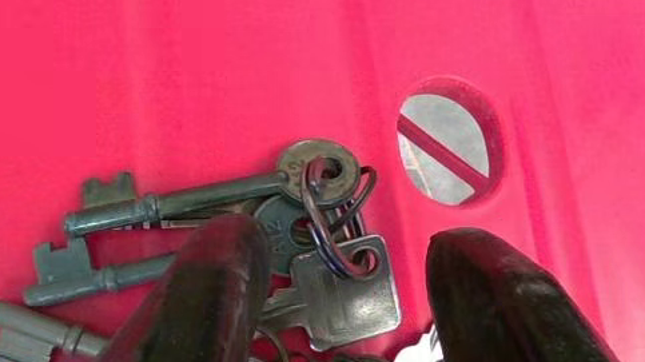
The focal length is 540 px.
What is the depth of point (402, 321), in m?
0.128
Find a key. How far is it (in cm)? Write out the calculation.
Pixel: (341, 310)
Edges: (314, 253), (340, 344)
Span in pixels = sqrt((340 - 314)^2 + (344 - 253)^2) = 95 px
Physical span: about 2.1 cm
Depth = focal length * physical span / span in pixels = 540 * 2.1 / 95 = 11.9 cm
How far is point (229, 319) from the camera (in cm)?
6.6
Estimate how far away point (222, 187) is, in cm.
12.4
